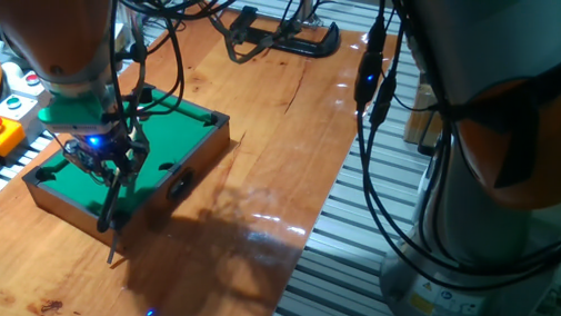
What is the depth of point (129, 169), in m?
0.85
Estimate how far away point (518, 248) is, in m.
0.65
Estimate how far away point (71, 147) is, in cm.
81.0
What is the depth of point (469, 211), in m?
0.66
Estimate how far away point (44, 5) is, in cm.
51.4
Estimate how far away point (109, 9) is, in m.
0.58
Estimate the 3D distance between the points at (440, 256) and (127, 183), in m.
0.51
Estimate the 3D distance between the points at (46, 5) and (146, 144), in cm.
32.1
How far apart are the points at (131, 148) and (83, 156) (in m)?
0.09
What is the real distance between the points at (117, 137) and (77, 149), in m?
0.10
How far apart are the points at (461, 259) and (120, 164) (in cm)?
51.9
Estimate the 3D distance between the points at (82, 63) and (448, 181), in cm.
49.0
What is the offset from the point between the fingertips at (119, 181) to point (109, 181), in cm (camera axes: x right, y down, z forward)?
-1.4, 0.1, -1.4
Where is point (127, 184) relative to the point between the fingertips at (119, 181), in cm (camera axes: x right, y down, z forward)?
1.6, 0.4, -1.3
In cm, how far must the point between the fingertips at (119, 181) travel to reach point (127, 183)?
2.3
